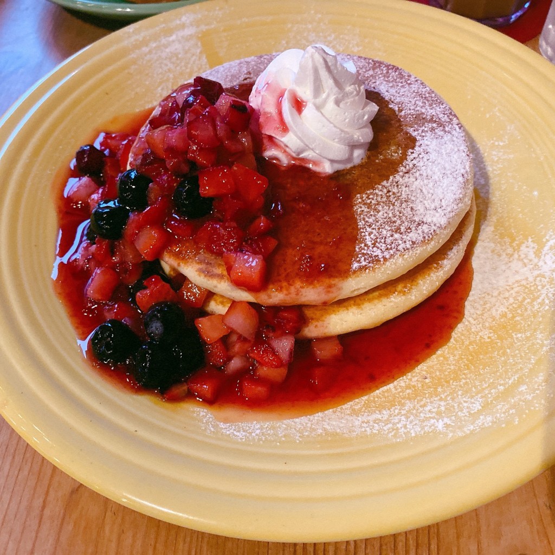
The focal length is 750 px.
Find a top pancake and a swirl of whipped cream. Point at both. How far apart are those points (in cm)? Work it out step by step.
Top pancake: at (356, 199), depth ≈ 29.0 cm
Swirl of whipped cream: at (313, 110), depth ≈ 29.0 cm
Difference in the image plane ≈ 3.8 cm
Depth difference = 29.0 - 29.0 = 0.0 cm
Straight-line distance = sqrt(difference in the image plane^2 + depth difference^2) = sqrt(3.8^2 + 0.0^2) = 3.8 cm
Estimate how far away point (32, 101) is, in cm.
34.7
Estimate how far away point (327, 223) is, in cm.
28.5
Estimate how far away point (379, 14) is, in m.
0.39
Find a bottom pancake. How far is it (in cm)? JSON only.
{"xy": [380, 295], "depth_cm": 29.0}
